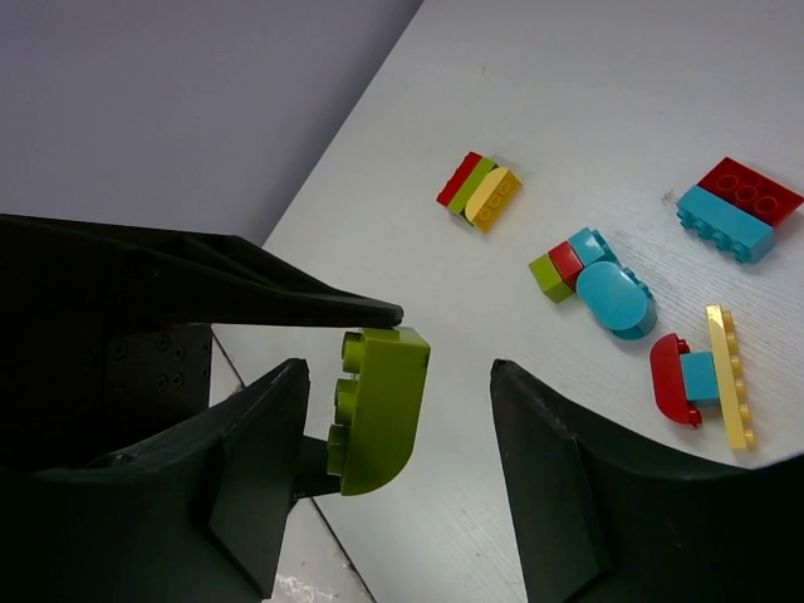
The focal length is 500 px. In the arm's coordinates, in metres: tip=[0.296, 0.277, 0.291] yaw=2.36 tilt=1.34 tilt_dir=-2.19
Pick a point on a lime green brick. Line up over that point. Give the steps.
Lime green brick: pixel (378, 405)
Going straight down, the gripper lands at: (397, 368)
Offset right in the image ≈ -0.003 m
Offset up in the image ≈ -0.011 m
Image right, in the arm's axes = (cos(yaw), sin(yaw)) = (cos(2.36), sin(2.36)) = (-0.710, 0.704)
Image up, in the arm's axes = (-sin(yaw), cos(yaw)) = (-0.704, -0.710)
Move = offset right × image right + offset up × image up = -0.003 × (-0.710, 0.704) + (-0.011) × (-0.704, -0.710) = (0.010, 0.006) m
Goal = tip + move = (0.296, 0.277) + (0.010, 0.006) = (0.306, 0.283) m
Length of the move = √(0.010² + 0.006²) = 0.012 m
Already lined up (within 0.02 m)? 0.012 < 0.02, so yes
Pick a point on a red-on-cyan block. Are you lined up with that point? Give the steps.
Red-on-cyan block: pixel (735, 182)
Going straight down, the gripper lands at: (397, 368)
Offset right in the image ≈ 0.114 m
Offset up in the image ≈ 0.188 m
Image right, in the arm's axes = (cos(yaw), sin(yaw)) = (cos(2.36), sin(2.36)) = (-0.710, 0.704)
Image up, in the arm's axes = (-sin(yaw), cos(yaw)) = (-0.704, -0.710)
Move = offset right × image right + offset up × image up = 0.114 × (-0.710, 0.704) + 0.188 × (-0.704, -0.710) = (-0.213, -0.053) m
Goal = tip + move = (0.296, 0.277) + (-0.213, -0.053) = (0.083, 0.224) m
Length of the move = √((-0.213)² + (-0.053)²) = 0.219 m
Lined up (within 0.02 m)? 0.219 ≥ 0.02, so no
